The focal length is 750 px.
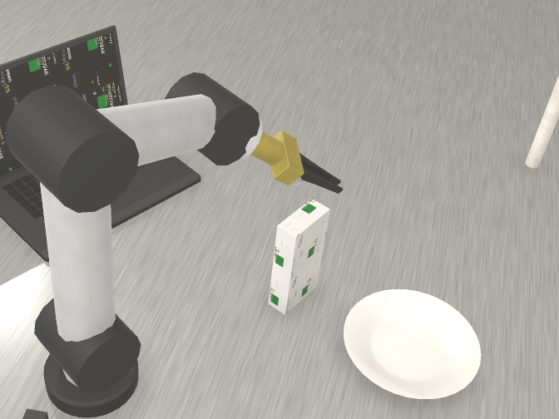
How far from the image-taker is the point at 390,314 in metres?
1.22

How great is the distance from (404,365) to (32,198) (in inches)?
27.89

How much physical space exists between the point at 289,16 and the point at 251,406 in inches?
46.95

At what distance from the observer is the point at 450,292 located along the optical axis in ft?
4.18

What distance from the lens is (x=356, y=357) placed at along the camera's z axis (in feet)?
3.70

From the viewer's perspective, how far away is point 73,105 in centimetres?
78.9

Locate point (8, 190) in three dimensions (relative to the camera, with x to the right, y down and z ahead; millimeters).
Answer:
(-488, -34, 1349)

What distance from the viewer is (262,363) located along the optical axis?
1129 mm

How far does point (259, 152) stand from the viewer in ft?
3.79

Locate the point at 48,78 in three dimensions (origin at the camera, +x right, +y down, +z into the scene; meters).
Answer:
(-0.417, -0.237, 1.355)

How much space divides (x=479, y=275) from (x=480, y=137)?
1.389 ft

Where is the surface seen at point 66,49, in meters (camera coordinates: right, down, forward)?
(-0.385, -0.290, 1.359)

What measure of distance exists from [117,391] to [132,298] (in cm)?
20.2

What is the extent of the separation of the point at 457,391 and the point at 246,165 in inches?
24.24

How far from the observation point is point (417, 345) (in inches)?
46.33

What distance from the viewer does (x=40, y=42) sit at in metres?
1.76

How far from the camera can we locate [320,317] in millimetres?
1206
